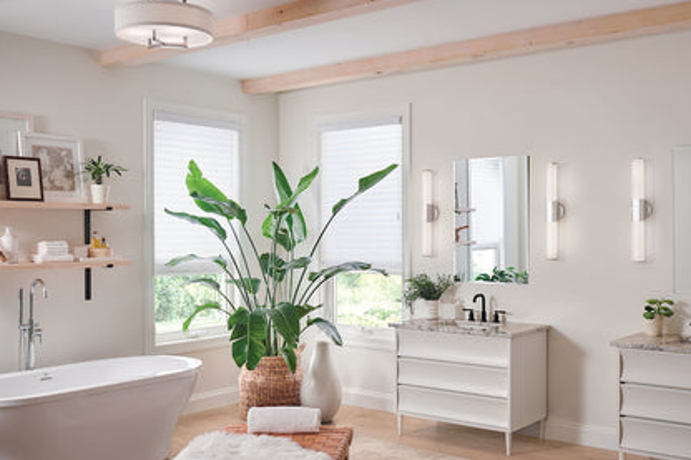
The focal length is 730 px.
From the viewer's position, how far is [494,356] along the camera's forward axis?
175 inches

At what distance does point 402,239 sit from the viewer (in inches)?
215

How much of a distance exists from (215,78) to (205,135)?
0.45 m

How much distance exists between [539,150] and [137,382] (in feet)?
9.38

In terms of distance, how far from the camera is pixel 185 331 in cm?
527

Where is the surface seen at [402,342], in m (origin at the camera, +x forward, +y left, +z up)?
(4.85, -0.38, -0.75)

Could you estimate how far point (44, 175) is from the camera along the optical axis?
463 centimetres

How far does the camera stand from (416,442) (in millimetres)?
4705

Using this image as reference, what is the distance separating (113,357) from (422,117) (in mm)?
2750

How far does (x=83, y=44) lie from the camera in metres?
4.80

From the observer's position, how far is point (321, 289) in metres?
6.00

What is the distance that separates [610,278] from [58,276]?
138 inches

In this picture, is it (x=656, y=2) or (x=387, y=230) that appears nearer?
(x=656, y=2)

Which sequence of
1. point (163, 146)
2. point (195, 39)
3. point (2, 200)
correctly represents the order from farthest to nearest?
point (163, 146)
point (2, 200)
point (195, 39)

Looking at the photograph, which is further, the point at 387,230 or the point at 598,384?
the point at 387,230

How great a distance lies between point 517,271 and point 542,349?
54 centimetres

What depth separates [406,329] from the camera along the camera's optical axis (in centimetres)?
481

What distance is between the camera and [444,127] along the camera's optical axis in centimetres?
523

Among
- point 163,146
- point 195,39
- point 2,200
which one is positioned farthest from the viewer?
point 163,146

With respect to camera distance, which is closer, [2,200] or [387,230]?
[2,200]

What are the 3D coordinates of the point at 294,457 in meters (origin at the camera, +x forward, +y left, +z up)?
(3.08, 0.21, -0.95)

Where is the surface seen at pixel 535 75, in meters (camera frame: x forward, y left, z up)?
(4.79, -1.26, 1.02)

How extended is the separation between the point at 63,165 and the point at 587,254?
338 cm
